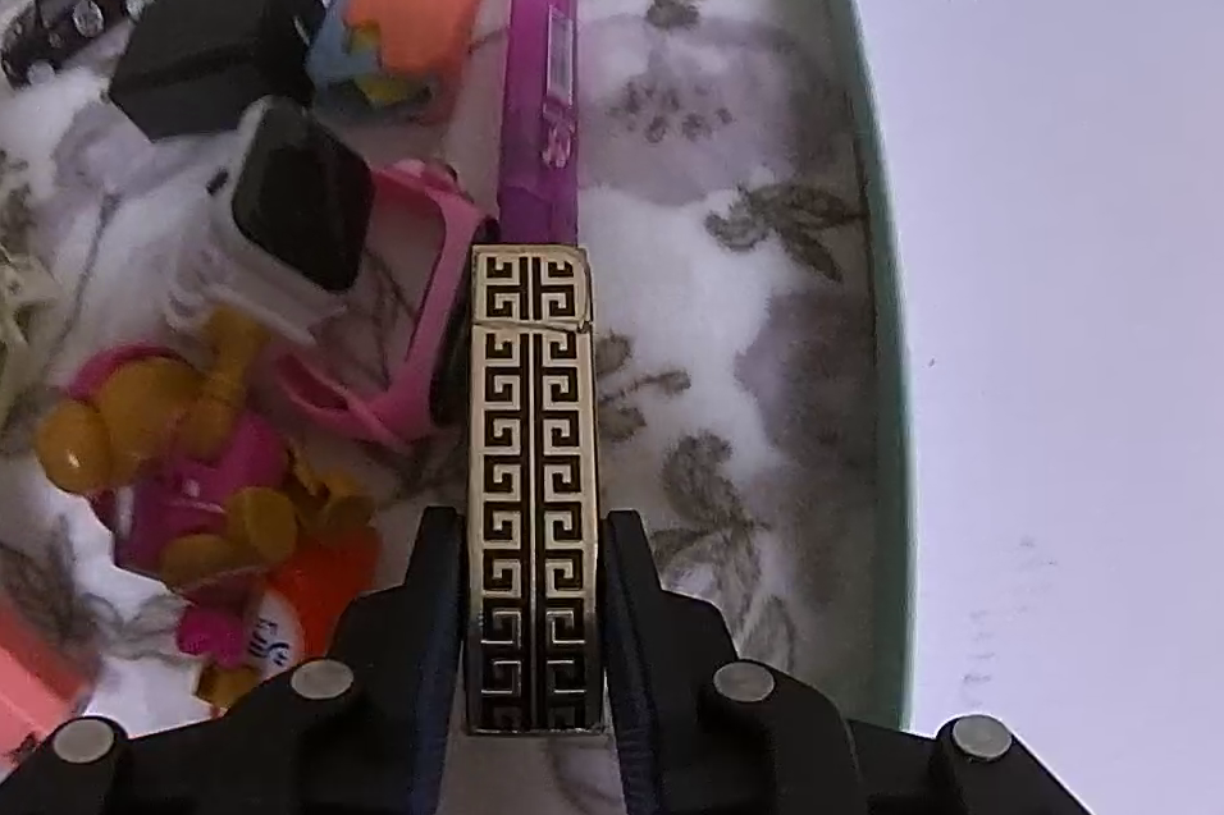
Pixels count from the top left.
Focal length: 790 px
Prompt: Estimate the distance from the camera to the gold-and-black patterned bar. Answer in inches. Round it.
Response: Approx. 4in

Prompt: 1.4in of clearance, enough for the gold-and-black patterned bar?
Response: Yes

